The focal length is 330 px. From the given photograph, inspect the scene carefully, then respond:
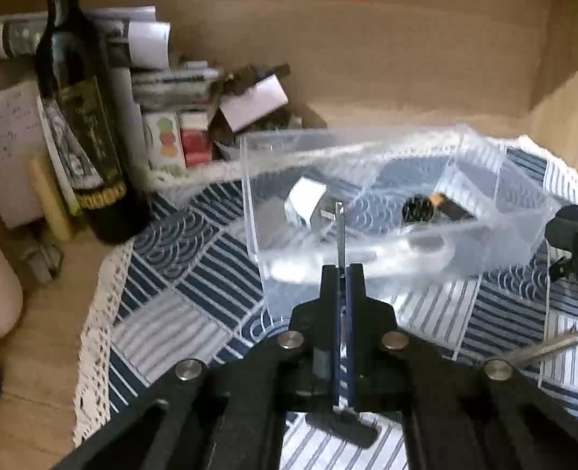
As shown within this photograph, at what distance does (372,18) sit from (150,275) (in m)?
0.384

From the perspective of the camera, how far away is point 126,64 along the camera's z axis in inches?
10.19

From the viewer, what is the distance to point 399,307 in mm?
241

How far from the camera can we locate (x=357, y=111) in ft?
1.413

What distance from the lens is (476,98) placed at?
422 mm

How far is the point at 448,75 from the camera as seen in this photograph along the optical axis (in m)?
0.396

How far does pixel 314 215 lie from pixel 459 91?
326 mm

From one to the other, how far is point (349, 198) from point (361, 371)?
0.932 ft

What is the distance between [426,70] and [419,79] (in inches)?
0.68

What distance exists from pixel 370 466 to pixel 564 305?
223 mm

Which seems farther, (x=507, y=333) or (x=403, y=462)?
(x=507, y=333)

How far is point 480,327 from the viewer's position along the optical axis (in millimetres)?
220

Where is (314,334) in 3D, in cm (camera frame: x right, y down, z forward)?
(0.6, 2.8, 8.9)

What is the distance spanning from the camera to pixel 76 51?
0.627ft

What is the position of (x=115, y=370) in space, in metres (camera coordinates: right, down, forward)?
(-0.125, 0.098, 0.197)

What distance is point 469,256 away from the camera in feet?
0.757

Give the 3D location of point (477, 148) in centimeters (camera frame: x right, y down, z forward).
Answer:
(20.3, -9.1, 30.8)

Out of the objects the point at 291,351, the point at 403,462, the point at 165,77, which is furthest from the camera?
the point at 165,77

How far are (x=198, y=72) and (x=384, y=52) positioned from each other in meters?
0.247

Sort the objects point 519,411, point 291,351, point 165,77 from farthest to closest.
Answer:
point 165,77 → point 291,351 → point 519,411

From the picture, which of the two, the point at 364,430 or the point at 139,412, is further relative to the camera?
the point at 364,430

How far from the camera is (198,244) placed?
292 millimetres
